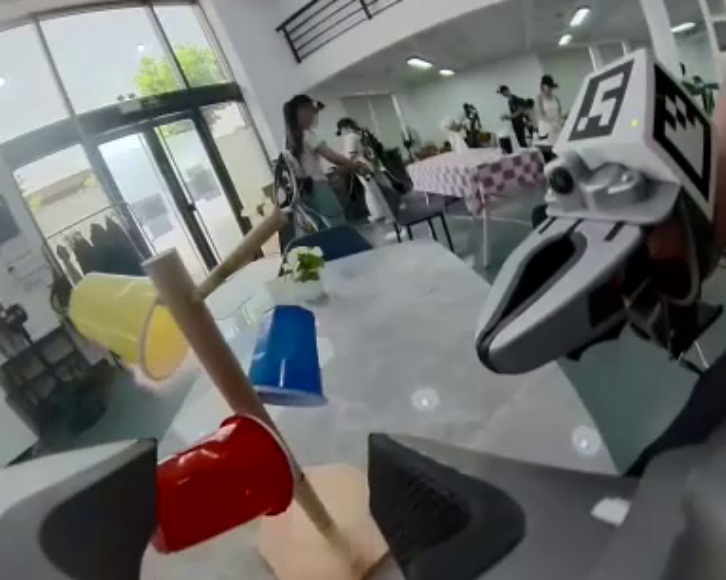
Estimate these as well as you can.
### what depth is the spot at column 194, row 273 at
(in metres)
approximately 3.382 metres

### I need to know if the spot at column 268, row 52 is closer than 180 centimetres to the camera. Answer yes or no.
no

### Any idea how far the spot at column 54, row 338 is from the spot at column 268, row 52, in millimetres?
approximately 5272 millimetres

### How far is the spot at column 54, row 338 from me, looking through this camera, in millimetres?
approximately 1616 millimetres

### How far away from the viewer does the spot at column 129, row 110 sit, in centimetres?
approximately 241.5 centimetres

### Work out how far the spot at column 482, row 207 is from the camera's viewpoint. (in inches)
approximately 80.0 inches

